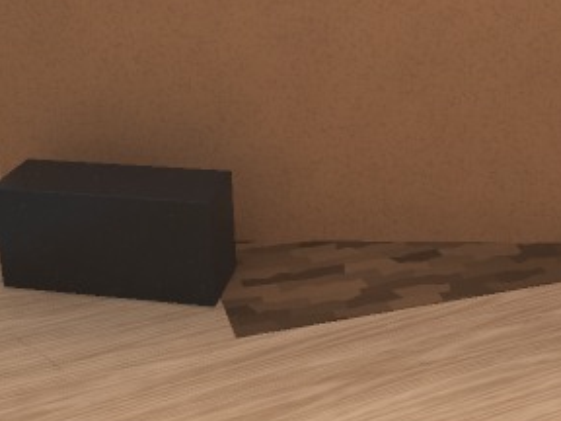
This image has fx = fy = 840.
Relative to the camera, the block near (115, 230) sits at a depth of 515 millimetres.
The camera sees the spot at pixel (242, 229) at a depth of 599 millimetres.
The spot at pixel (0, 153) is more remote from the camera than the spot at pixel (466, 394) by 144 millimetres.
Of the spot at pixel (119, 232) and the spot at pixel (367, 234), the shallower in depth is the spot at pixel (119, 232).
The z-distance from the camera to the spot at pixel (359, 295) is 531 millimetres.
